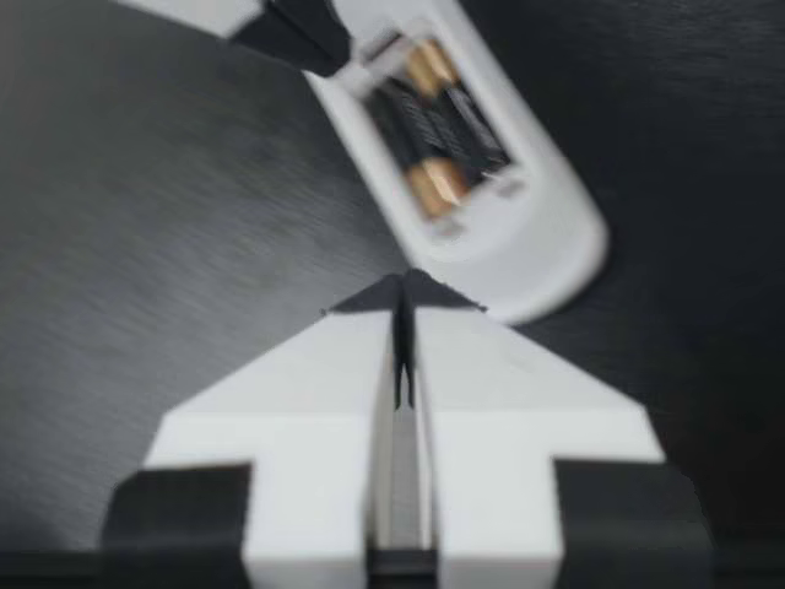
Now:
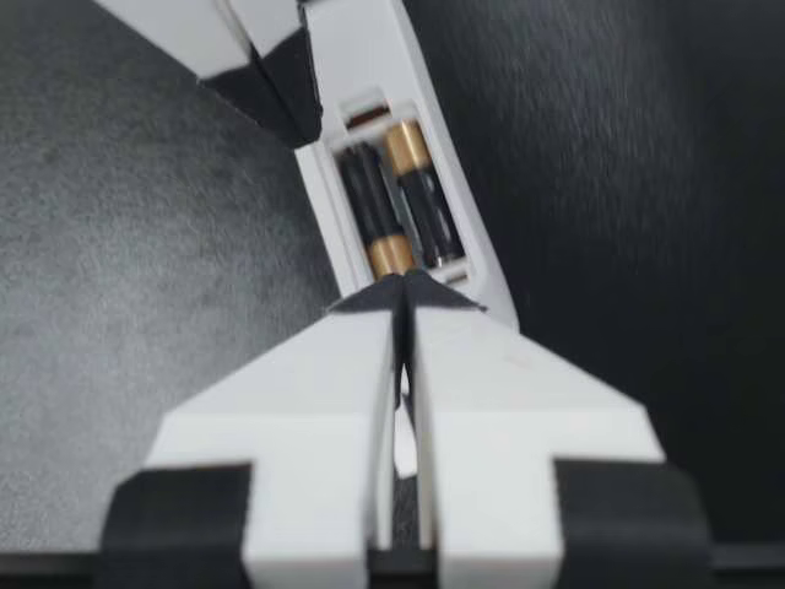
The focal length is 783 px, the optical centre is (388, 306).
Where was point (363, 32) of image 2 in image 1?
out of view
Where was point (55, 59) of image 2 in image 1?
[98, 92]
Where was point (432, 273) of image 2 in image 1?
[484, 192]
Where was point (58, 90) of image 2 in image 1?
[107, 120]
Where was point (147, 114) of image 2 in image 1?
[188, 117]
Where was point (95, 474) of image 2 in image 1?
hidden
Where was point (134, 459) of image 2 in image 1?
hidden
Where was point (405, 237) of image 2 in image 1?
[449, 162]
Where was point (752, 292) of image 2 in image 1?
out of view
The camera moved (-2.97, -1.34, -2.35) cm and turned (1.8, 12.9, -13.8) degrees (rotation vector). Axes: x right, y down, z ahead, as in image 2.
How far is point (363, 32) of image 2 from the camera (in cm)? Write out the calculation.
Match in image 1: out of view, so can't triangulate
Depth ≈ 25.9 cm
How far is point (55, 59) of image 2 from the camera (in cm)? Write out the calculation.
Match in image 1: (98, 92)
Lens distortion: small
Without the rotation = (98, 92) rotated by (-1.8, -12.9, 13.8) degrees = (-52, 5)
Parallax in x = -52 - 55 = -107 px
Pixels from centre = -52 - 388 = -440 px
Depth = (focal length * move right - pixels from centre * move ahead) / parallax = (783 * (-2.97) - (-440) * (-2.35)) / (-107) = (-2325.51 - 1034) / (-107) = -3359.51 / (-107) = 31.4 cm
